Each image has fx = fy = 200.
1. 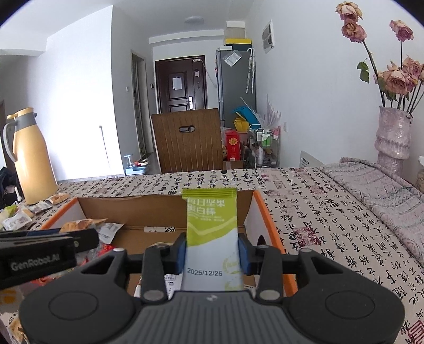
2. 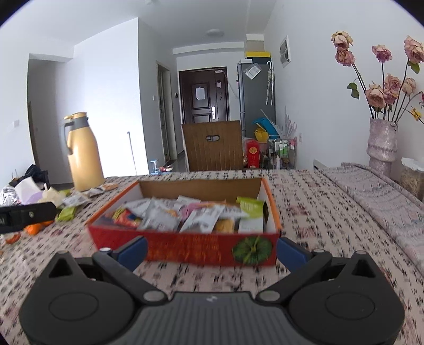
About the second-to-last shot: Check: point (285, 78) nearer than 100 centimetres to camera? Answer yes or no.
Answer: No
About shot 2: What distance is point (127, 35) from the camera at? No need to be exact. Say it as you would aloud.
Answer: Two hundred four centimetres
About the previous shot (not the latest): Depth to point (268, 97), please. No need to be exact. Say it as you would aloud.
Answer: Two hundred six centimetres
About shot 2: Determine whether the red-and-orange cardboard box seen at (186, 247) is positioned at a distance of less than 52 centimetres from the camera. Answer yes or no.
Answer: Yes
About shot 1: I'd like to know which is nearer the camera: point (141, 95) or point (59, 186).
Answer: Point (59, 186)
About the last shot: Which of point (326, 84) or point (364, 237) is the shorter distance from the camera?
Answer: Point (364, 237)
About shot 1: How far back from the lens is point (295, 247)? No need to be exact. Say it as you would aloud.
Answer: Twenty-seven centimetres
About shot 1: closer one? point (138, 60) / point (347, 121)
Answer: Point (347, 121)
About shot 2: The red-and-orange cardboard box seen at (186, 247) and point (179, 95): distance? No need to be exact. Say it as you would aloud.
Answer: Four hundred eighty-one centimetres
